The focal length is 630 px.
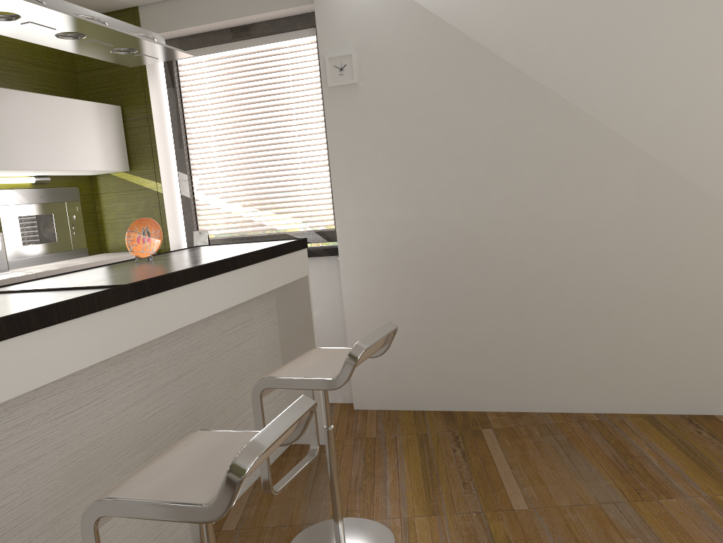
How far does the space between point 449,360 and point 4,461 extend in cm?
250

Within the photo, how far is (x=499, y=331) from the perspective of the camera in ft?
11.8

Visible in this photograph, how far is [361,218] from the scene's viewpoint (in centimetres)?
373

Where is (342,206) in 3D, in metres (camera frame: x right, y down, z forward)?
(-0.12, -0.39, 3.76)

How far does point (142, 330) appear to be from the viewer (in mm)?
1972

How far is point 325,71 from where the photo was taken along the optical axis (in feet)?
12.0

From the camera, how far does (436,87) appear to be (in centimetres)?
349

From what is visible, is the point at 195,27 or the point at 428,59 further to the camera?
the point at 195,27

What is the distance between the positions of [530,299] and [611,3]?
62.4 inches

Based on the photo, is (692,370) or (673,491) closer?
(673,491)

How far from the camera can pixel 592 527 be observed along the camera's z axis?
239 cm

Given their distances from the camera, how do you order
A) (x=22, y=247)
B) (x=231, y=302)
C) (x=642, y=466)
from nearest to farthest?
(x=231, y=302) < (x=642, y=466) < (x=22, y=247)

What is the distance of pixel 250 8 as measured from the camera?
386 cm

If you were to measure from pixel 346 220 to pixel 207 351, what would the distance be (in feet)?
4.47

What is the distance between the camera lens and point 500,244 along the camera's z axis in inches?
138

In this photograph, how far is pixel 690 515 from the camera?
241cm

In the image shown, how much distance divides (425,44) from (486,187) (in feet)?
2.83

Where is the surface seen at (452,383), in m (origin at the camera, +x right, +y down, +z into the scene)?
(0.54, 0.67, 3.72)

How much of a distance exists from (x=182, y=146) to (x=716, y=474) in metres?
3.63

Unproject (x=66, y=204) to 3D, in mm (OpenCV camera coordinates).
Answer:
(-1943, -439, 4117)

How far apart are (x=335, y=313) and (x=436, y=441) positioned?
108cm

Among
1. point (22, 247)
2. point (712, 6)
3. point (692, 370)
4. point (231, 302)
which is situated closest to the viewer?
point (231, 302)

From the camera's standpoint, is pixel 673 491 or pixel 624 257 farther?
pixel 624 257
